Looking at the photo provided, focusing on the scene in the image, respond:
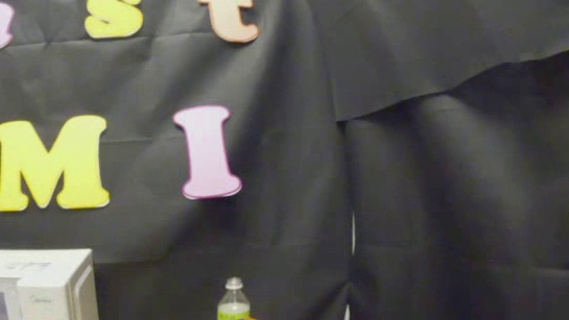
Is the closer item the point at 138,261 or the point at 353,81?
the point at 138,261

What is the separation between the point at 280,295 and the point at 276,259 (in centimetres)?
13.0

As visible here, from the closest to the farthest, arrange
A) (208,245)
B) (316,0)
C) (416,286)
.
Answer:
(416,286)
(208,245)
(316,0)

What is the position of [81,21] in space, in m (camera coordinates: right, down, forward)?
(-0.603, -0.551, 0.875)

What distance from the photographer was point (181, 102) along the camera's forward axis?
0.955 metres

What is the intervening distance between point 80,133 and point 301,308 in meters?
0.901

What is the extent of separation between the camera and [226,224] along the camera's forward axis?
3.048 feet

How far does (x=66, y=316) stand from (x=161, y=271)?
463mm

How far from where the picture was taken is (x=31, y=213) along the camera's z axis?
710 mm

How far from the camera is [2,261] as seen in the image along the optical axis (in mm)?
462

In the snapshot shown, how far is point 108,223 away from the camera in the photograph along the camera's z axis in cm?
79.6

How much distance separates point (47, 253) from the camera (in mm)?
577

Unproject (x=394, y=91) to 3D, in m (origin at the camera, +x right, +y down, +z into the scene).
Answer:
(0.319, -0.211, 0.881)

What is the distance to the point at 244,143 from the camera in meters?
0.983

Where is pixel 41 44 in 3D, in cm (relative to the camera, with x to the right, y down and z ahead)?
(-71.9, -45.9, 80.7)

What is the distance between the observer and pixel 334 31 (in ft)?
3.579

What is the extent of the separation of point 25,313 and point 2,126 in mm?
697

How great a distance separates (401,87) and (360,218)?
1.473ft

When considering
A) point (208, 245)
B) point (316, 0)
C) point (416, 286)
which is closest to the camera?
point (416, 286)

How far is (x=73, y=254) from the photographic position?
59.3cm

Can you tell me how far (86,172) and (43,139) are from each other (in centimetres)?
17.7

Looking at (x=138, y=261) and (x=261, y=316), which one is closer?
(x=138, y=261)

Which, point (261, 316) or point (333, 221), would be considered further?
point (333, 221)
